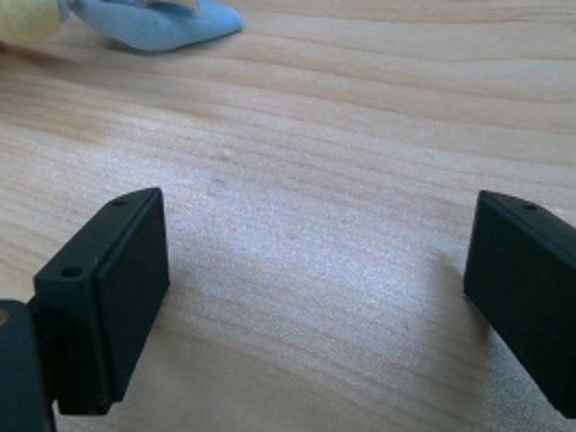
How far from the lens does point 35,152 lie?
4.59 inches

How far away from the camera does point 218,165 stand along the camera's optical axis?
0.116 m

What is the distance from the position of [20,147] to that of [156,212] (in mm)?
58

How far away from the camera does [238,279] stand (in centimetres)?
10.3

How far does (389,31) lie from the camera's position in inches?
5.49

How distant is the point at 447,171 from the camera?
0.117 m

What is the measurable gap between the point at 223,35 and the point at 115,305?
0.318 feet

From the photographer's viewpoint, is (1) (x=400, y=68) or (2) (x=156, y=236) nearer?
(2) (x=156, y=236)

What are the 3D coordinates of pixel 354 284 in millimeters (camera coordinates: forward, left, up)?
(103, -15, -15)

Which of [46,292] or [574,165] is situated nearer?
[46,292]

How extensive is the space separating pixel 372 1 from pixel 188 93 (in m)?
0.066

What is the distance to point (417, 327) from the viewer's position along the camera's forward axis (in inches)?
3.89

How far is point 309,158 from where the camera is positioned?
0.118m

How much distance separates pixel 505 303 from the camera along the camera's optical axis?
82 millimetres

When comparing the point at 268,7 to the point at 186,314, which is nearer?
the point at 186,314

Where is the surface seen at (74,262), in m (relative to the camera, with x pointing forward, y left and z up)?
(0.063, 0.029, -0.006)

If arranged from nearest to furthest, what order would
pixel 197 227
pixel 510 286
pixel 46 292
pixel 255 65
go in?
1. pixel 46 292
2. pixel 510 286
3. pixel 197 227
4. pixel 255 65

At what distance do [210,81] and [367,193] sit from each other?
0.054 m

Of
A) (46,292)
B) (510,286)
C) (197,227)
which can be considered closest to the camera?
(46,292)

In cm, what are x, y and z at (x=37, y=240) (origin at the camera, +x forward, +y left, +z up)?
(10.6, 5.7, -0.6)

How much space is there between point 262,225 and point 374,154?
0.035 m

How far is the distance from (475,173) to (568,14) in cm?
7.2

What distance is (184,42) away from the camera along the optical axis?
130mm
